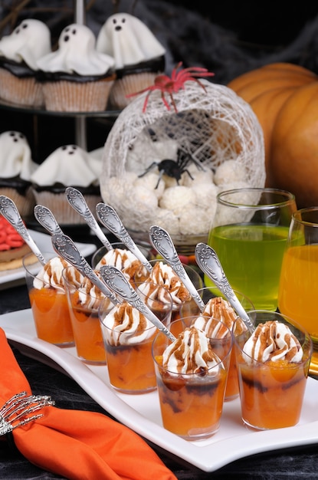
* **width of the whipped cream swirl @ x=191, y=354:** 3.4 cm
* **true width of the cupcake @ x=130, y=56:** 6.4 cm
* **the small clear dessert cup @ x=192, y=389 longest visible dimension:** 7.6 cm
